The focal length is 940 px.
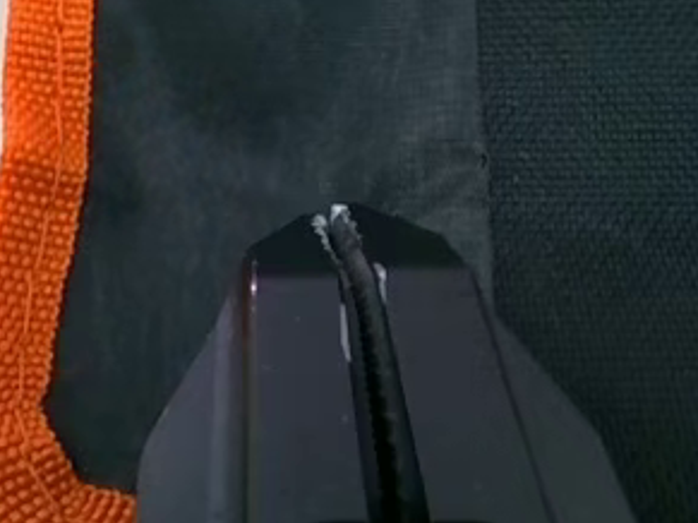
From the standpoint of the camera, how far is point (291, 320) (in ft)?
0.246

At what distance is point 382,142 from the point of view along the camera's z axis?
0.352 ft

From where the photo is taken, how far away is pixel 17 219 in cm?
9.9

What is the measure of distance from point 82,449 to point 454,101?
0.184 feet

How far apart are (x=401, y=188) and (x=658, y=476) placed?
1.51 inches

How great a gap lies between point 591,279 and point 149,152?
50 millimetres

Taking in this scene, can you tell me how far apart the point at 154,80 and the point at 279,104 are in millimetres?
15

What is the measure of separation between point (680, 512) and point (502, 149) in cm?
4.1

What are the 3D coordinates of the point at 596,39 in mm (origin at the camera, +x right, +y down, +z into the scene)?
(29, -26, 113)

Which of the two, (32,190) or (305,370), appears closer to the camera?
(305,370)

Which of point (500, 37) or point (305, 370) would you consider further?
point (500, 37)

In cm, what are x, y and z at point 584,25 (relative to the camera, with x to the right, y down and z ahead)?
(2.8, -2.8, 11.3)

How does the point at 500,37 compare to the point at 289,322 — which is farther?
the point at 500,37

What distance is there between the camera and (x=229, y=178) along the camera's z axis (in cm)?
10.6

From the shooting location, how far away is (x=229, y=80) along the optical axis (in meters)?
0.110

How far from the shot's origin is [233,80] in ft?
0.360

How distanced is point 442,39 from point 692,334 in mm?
43

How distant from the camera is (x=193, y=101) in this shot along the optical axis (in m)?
0.108

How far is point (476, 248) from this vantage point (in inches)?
4.06

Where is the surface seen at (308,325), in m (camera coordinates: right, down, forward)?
(-0.003, 0.005, 0.074)

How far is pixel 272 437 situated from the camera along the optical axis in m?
0.063
